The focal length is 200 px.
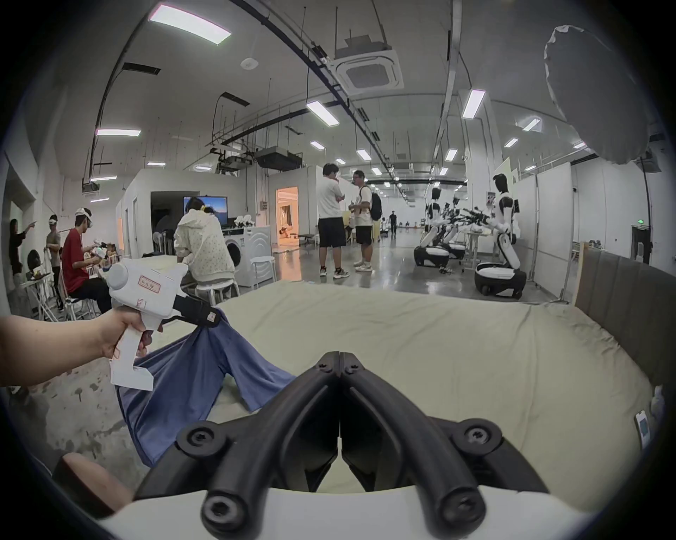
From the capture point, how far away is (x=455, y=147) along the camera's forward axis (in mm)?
5520

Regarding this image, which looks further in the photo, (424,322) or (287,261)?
(287,261)

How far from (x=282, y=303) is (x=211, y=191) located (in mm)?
7348

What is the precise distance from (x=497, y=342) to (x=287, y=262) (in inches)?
183.96

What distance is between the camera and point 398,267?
3.88 meters

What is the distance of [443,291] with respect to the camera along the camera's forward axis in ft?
7.87

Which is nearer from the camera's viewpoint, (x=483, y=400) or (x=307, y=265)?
(x=483, y=400)

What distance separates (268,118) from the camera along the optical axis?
210.04 inches

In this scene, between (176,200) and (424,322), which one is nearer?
(424,322)

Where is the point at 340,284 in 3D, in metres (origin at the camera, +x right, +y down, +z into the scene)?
(0.038, 0.204, 2.903)

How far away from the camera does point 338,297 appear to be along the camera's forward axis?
1056 millimetres

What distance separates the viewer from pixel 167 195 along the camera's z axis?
15.854 feet

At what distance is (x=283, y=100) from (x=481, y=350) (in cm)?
718.1

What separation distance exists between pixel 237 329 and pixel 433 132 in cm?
881.3

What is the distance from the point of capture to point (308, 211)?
754.2 cm

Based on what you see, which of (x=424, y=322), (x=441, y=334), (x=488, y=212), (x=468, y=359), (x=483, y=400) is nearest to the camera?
(x=483, y=400)

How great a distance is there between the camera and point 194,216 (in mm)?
1203

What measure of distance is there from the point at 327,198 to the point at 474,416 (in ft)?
9.70

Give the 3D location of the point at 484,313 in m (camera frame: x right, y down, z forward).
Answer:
(0.684, 0.202, 0.763)

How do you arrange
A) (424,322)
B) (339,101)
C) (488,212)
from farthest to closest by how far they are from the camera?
(488,212)
(339,101)
(424,322)

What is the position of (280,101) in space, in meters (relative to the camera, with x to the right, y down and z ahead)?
(-1.786, -5.278, 4.633)

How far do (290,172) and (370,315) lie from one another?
7925 mm

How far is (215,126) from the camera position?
17.952 feet
